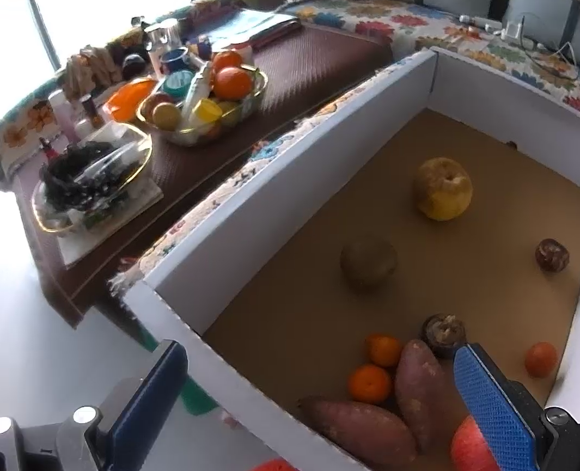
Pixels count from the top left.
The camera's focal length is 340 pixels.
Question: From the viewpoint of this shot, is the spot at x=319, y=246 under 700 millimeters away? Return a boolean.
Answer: true

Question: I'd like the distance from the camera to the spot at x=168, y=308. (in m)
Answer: 0.188 meters

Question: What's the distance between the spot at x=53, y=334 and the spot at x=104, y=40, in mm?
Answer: 1110 millimeters

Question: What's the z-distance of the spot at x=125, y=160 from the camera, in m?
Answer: 0.469 meters

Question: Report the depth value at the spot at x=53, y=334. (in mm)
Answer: 1084 millimeters

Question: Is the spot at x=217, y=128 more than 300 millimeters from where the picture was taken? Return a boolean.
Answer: true

